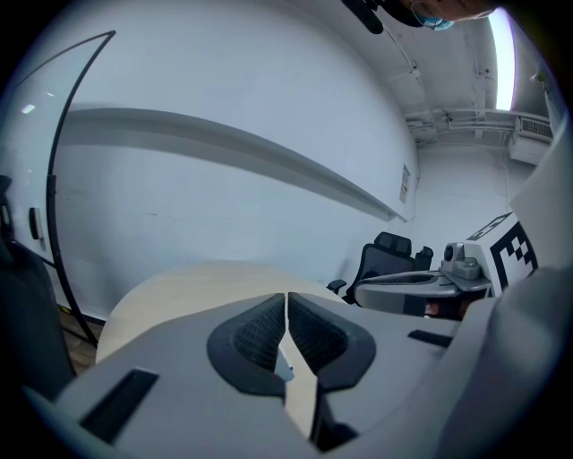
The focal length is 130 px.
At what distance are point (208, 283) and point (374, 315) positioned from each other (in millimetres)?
700

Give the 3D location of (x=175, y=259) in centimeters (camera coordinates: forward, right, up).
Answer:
(67.7, -67.6, -18.8)

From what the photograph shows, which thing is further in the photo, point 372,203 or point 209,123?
point 372,203

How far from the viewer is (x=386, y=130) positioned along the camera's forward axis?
45.38 inches

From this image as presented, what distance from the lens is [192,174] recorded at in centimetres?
62.0

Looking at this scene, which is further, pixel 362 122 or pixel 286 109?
pixel 362 122

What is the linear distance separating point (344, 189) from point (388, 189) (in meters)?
0.710

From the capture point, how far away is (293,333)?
0.310ft

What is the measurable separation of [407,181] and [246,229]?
8.387 ft

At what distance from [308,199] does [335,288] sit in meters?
0.783

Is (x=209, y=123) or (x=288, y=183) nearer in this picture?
(x=209, y=123)

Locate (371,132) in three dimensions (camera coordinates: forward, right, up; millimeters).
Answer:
(1018, 808, 931)

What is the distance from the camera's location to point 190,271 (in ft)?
2.022

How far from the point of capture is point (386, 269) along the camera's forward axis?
1.093 meters

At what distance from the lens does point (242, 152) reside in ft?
2.355

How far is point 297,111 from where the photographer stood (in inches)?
25.80

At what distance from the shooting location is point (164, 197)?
0.576 meters
